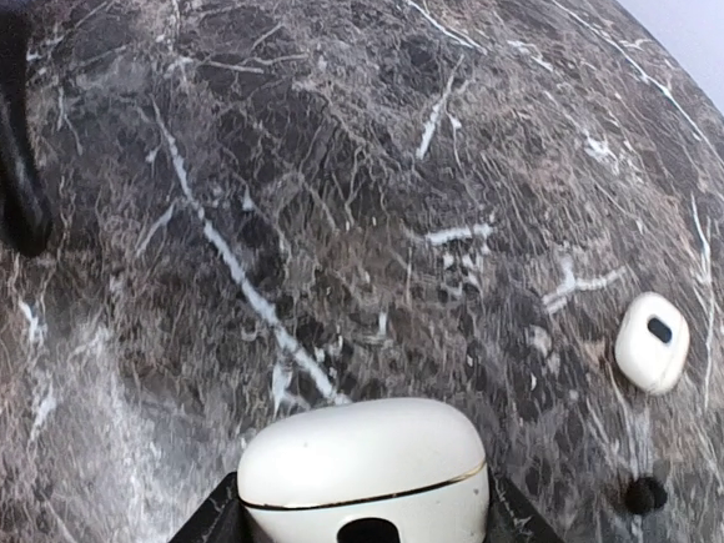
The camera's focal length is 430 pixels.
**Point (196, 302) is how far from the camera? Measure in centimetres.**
approximately 19.5 cm

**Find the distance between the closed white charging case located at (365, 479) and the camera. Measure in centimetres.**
approximately 7.3 cm

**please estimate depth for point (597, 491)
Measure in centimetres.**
approximately 17.6 cm

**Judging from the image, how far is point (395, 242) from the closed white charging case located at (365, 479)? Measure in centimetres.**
approximately 15.6 cm

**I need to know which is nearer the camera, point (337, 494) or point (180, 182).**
point (337, 494)

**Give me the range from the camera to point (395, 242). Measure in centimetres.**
approximately 21.9 cm

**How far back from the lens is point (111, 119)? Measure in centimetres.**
approximately 23.6 cm

